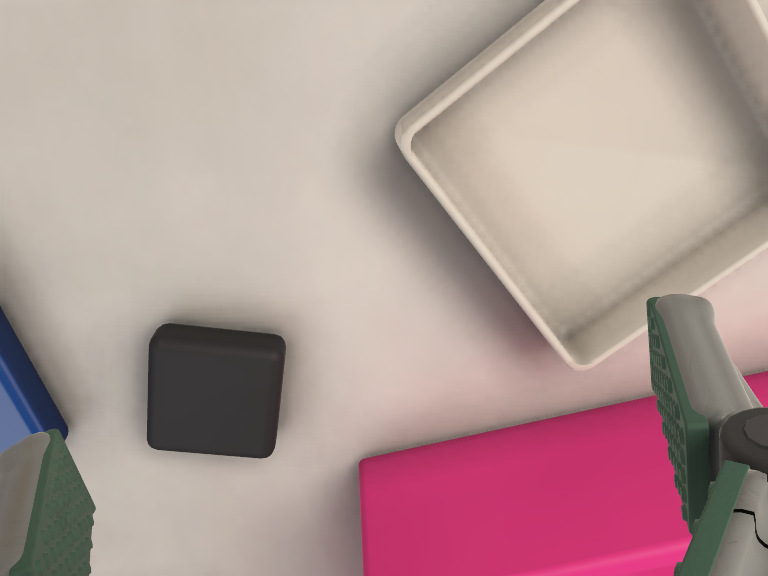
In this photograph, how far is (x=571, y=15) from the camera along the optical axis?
34.7 centimetres

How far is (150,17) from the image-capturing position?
1.112ft

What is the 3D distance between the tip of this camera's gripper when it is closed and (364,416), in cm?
28.7

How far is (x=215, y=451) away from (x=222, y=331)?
0.076 meters

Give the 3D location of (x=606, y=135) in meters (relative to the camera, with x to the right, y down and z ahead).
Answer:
(0.128, -0.088, 0.372)

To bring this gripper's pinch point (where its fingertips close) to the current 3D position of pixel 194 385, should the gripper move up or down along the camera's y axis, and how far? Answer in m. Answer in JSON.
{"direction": "down", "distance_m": 0.030}

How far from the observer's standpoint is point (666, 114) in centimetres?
37.0

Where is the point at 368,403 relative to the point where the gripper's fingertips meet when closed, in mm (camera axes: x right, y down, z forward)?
(-5, 49, 277)

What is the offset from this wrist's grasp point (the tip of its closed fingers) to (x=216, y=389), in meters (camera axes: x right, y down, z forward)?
(-0.095, 0.033, 0.232)

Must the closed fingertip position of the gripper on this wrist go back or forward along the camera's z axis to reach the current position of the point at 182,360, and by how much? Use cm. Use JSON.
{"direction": "forward", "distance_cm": 22.3}

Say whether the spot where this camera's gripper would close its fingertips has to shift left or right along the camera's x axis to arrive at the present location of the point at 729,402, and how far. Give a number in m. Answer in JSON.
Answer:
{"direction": "right", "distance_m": 0.064}

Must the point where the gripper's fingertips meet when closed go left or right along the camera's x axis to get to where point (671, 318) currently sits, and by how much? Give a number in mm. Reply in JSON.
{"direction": "right", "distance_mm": 67}

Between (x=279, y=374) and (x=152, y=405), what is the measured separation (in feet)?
0.258

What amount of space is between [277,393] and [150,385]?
0.075m

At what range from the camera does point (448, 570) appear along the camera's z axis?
340mm

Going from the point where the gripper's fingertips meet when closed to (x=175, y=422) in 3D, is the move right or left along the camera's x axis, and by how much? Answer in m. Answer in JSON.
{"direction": "left", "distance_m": 0.122}

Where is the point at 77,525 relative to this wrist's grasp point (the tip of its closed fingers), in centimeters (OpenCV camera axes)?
(-6.2, 2.4, -1.4)

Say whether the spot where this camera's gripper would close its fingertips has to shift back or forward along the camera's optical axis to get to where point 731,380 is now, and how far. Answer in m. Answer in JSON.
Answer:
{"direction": "back", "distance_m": 0.040}

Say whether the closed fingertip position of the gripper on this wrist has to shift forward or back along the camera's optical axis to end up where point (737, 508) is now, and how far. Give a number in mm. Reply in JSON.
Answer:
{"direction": "back", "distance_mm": 67}

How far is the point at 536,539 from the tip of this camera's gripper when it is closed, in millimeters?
236
